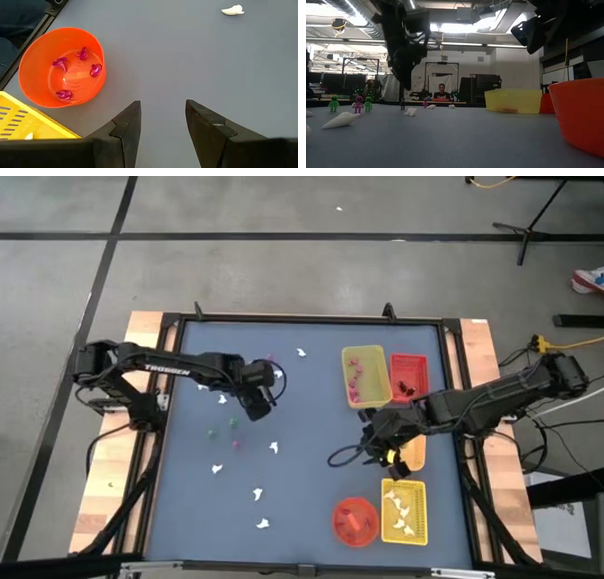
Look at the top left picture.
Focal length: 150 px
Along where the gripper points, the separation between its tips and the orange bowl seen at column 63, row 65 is 0.144 metres.
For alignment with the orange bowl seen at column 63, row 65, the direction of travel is left.
